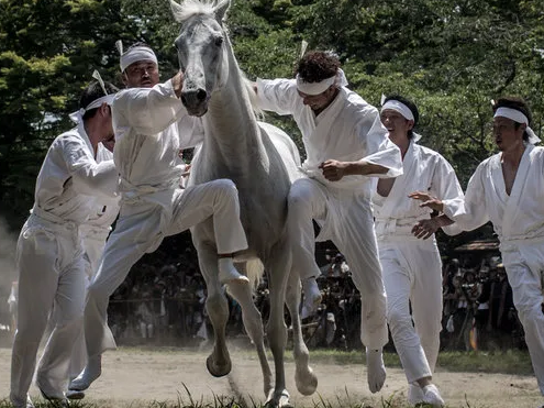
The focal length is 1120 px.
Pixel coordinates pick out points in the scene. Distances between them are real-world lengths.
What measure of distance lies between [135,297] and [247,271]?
14.2 meters

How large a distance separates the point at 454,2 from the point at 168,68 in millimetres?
6806

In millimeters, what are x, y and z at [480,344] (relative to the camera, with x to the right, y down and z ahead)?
(3549, 2391, 19024)

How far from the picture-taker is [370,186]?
8992 mm

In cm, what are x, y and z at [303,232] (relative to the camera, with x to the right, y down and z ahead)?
(24, 22, 844)

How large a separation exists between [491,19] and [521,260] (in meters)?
13.2

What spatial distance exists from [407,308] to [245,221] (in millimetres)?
1582

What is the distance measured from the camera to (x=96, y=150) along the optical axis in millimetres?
9213

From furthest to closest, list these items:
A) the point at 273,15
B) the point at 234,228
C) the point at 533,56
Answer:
1. the point at 273,15
2. the point at 533,56
3. the point at 234,228

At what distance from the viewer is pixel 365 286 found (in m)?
8.71

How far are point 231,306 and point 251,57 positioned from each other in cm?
495

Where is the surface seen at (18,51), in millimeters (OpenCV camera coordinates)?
(-6450, -3882, 28476)

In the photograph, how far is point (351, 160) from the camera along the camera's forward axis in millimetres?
8758

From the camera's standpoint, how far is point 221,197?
8042 mm

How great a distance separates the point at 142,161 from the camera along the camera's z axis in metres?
8.21

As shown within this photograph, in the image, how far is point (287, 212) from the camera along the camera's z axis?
8.59 m

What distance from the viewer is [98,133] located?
920 cm

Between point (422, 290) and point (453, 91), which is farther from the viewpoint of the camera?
point (453, 91)

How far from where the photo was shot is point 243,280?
27.0ft

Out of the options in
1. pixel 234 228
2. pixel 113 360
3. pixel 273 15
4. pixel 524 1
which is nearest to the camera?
pixel 234 228

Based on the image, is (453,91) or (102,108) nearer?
(102,108)

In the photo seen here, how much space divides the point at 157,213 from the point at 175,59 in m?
18.4

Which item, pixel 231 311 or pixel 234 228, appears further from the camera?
pixel 231 311
